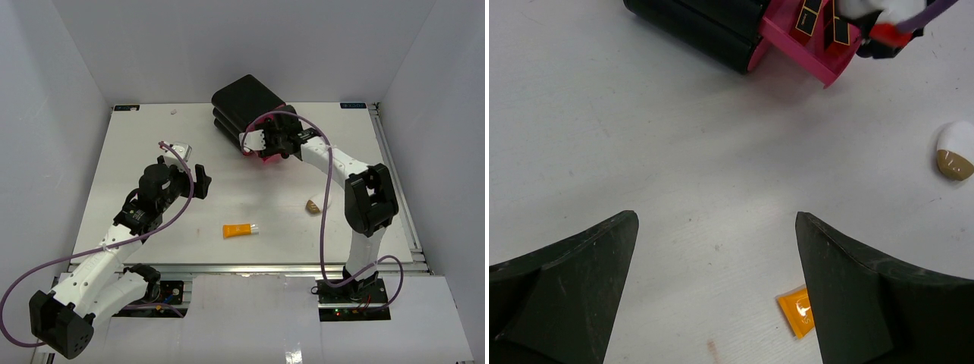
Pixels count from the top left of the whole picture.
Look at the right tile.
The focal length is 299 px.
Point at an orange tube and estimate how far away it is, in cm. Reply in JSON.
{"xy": [796, 312], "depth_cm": 31.9}
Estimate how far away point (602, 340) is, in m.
0.11
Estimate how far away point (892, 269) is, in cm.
7.6
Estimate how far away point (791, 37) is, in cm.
33.0
